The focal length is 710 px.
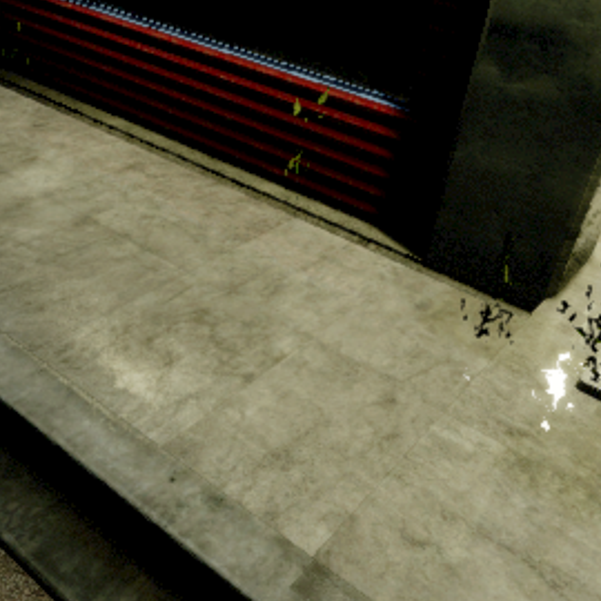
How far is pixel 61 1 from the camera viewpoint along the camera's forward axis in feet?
23.3

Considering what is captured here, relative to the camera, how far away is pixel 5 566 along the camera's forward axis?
10.0 ft

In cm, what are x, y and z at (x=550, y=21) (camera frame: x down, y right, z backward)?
(-170, 150, -438)

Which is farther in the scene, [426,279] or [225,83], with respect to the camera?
[225,83]

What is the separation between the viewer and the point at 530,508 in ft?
11.3

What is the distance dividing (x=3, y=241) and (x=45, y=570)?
2.53 meters

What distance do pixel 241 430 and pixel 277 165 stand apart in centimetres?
329

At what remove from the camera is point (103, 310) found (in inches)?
167

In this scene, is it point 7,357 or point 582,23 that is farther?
point 582,23

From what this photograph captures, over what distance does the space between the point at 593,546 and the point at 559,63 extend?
2.81m

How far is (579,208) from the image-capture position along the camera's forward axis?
4.73 meters

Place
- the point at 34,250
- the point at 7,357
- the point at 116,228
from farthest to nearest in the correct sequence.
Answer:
the point at 116,228
the point at 34,250
the point at 7,357

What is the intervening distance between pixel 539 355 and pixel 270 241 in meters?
2.01

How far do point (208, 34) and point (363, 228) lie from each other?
2304 millimetres

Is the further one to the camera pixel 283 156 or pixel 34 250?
pixel 283 156

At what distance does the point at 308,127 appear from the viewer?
19.5ft

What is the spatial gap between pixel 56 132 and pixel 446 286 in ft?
12.6

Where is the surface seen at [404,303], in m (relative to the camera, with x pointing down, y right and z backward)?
(0.01, 0.67, -4.80)

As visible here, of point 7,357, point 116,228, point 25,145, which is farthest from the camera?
point 25,145

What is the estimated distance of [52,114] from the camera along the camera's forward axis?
6798mm

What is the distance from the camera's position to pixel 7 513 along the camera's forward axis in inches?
126

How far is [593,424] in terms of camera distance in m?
4.04

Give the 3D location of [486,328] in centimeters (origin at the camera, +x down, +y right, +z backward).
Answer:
(16, 115, -457)
